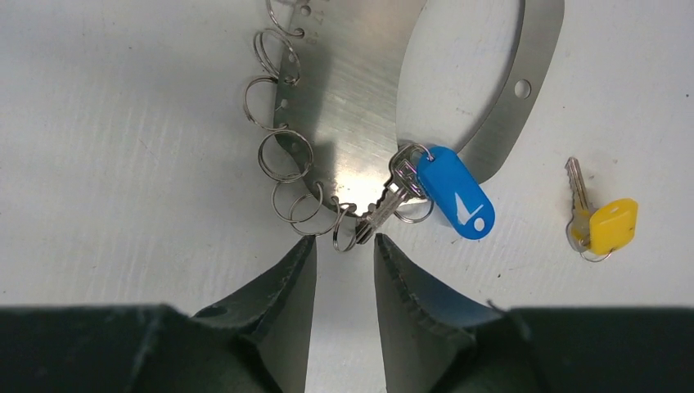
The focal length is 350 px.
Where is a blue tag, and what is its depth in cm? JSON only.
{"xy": [452, 187], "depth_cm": 16.2}
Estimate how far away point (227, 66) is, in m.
0.147
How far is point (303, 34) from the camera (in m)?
0.150
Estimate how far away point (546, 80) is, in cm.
17.7
